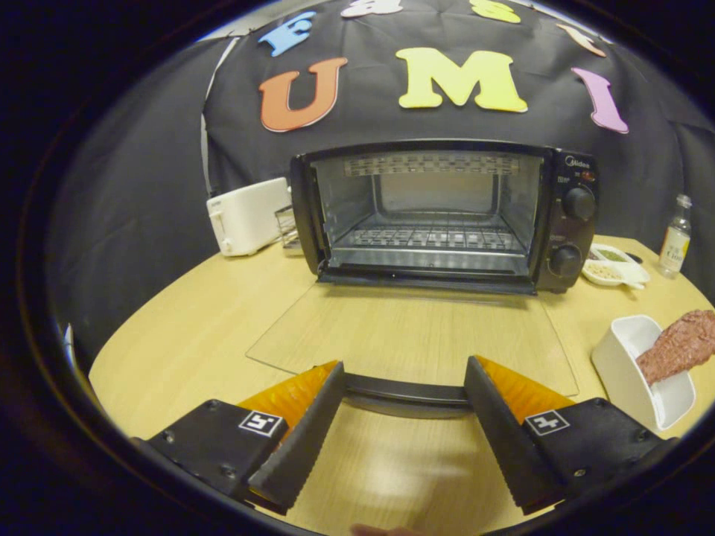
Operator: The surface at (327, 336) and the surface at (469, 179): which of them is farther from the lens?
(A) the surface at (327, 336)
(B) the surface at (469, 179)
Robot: B
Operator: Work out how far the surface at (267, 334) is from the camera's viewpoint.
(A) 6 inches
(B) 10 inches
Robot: B
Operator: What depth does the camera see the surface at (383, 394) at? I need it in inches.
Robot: 5 inches
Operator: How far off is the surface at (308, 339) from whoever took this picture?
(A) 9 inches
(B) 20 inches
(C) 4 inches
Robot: A
